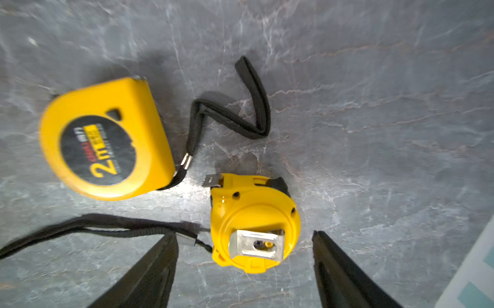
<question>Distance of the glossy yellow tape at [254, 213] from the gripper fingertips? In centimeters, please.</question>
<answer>1.8 cm</answer>
